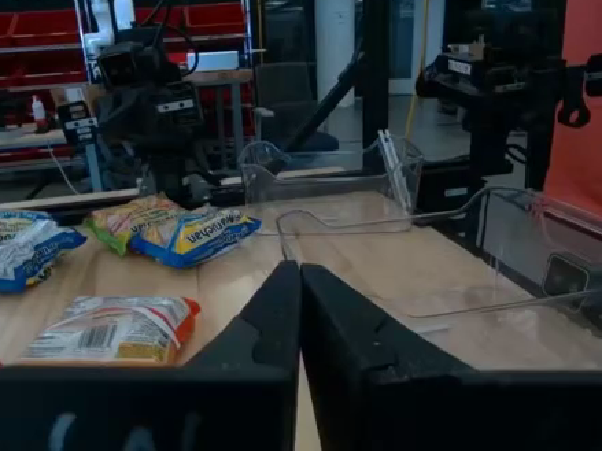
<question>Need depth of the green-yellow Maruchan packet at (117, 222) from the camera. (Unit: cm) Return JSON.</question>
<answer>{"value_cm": 62.7}</answer>
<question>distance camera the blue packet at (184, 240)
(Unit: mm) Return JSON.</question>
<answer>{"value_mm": 548}</answer>
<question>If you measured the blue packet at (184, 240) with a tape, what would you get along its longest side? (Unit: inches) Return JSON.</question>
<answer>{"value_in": 6.1}</answer>
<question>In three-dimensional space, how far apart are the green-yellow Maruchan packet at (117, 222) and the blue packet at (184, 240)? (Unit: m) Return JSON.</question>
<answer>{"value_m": 0.137}</answer>
